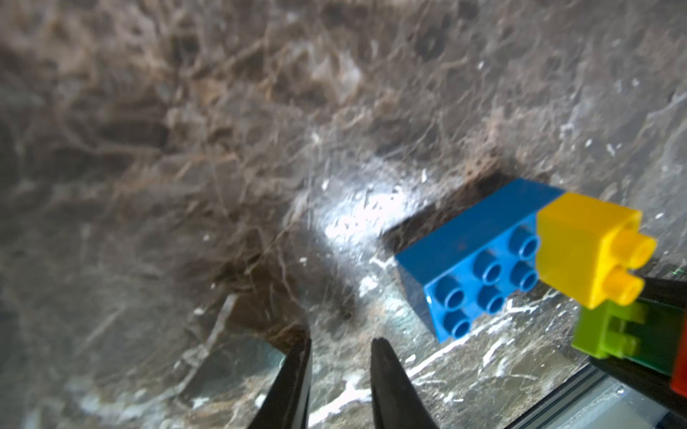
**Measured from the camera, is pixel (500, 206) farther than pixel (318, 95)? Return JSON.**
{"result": true}

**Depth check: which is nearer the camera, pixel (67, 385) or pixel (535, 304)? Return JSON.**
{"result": "pixel (67, 385)"}

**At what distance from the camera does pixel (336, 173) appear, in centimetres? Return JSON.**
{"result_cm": 7.6}

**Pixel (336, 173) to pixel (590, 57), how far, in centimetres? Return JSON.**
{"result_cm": 11.1}

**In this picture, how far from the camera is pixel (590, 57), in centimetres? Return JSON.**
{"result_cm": 9.4}

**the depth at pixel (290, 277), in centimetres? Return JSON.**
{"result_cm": 8.3}

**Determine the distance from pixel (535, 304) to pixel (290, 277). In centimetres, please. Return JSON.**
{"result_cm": 15.8}

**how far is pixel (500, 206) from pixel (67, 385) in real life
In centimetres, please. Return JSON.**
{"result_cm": 15.3}

